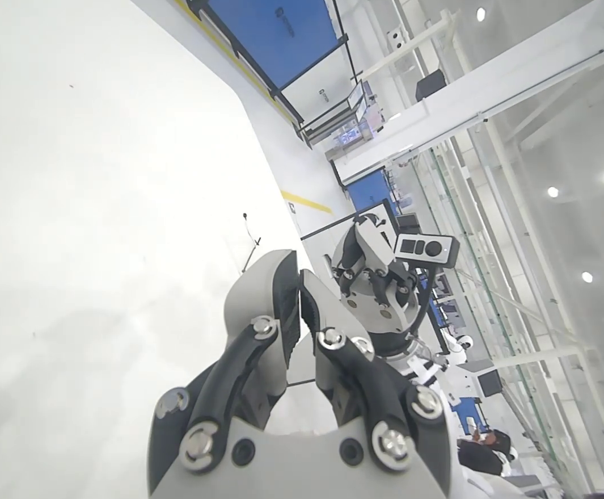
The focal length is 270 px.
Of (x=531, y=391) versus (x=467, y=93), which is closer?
(x=467, y=93)

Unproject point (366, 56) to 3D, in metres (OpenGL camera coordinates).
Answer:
(0.998, 2.999, -4.252)

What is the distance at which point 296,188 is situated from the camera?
2671mm

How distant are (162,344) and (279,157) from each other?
2523 mm

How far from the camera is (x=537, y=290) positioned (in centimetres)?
369.4

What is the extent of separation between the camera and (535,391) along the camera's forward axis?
12.583ft

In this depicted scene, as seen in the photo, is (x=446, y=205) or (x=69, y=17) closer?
(x=69, y=17)

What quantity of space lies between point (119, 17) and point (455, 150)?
5.043 m

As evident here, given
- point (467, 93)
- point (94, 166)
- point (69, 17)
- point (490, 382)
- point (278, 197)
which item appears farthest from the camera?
point (467, 93)

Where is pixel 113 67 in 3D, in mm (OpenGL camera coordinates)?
(-220, 211, -310)

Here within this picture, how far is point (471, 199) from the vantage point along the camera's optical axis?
431.5 cm

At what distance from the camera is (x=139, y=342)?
20.3 centimetres

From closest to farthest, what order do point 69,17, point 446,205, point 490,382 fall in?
1. point 69,17
2. point 490,382
3. point 446,205

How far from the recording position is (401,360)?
10.83 inches

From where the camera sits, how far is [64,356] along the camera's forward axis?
159mm

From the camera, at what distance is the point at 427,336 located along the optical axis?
3.407 ft

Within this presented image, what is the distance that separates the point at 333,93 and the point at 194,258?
12.237 feet

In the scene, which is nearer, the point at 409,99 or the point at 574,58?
the point at 574,58

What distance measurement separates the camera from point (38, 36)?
23.9cm

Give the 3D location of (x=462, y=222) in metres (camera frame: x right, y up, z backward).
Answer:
(2.732, 0.441, -4.412)

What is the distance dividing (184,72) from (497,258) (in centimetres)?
505.8

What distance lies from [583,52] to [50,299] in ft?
11.879

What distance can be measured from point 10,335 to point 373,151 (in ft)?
12.878
